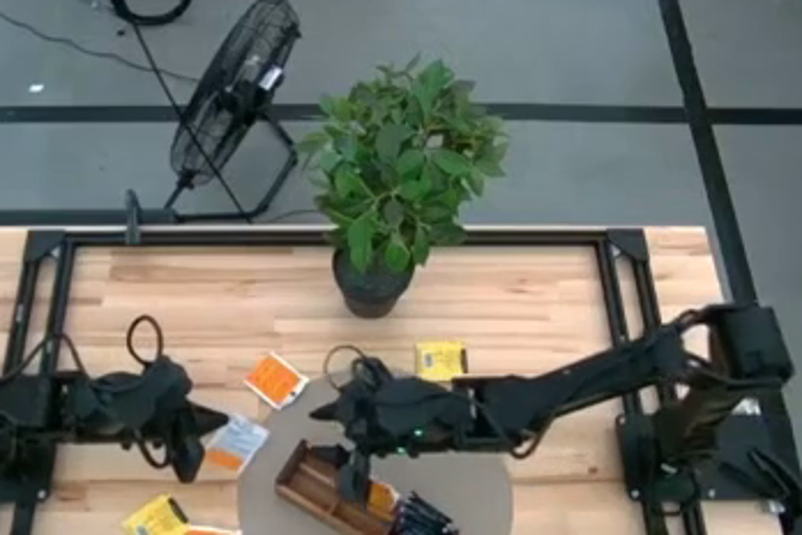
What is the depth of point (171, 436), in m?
0.92
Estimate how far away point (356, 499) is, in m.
0.83
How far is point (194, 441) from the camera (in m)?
0.89
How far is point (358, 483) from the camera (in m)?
0.83
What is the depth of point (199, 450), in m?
0.88
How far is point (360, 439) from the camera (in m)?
0.81
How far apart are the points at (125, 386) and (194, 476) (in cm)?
15.0
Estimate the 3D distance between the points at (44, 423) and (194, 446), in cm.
17.1
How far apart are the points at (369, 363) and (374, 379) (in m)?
0.02
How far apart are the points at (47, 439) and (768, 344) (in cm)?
74.9
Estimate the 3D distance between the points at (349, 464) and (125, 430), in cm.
27.6
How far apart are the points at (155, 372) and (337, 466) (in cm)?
25.7
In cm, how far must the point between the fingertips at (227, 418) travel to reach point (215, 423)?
2.5
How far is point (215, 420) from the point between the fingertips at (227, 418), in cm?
2.8
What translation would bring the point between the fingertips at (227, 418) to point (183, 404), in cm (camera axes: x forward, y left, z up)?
-4.3, 5.1, 2.2
